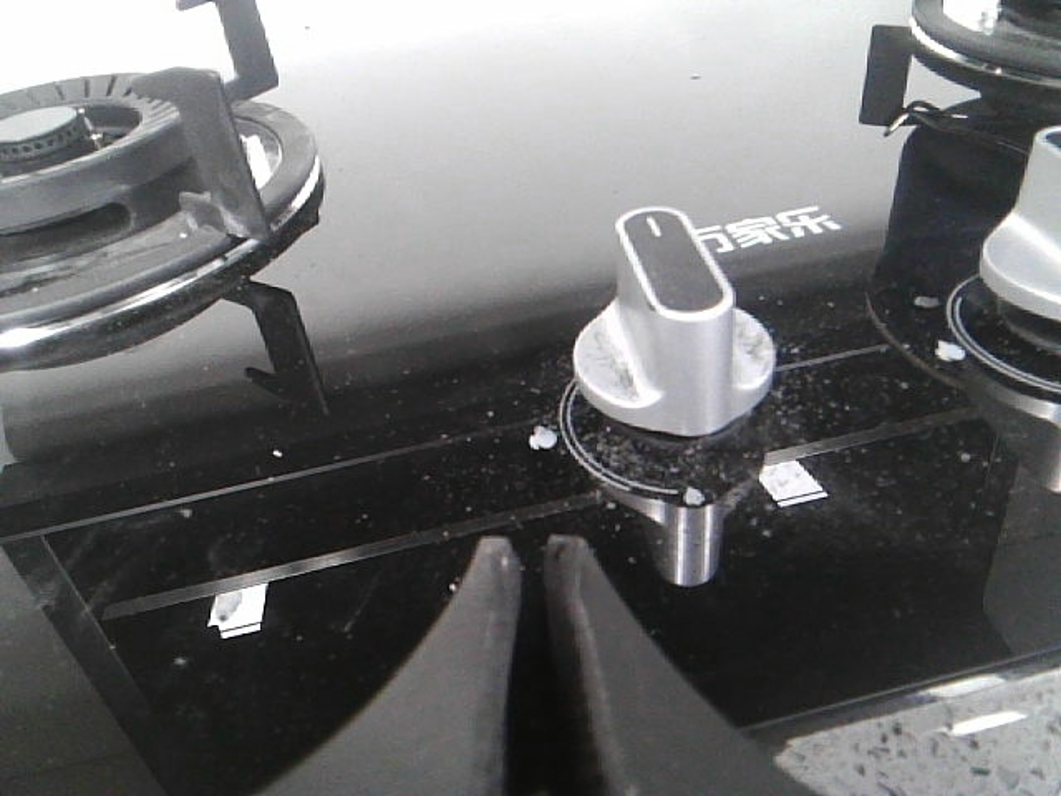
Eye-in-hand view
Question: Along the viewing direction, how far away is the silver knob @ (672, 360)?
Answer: 16.0 cm.

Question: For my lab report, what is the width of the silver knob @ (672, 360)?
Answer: 3.8 cm.

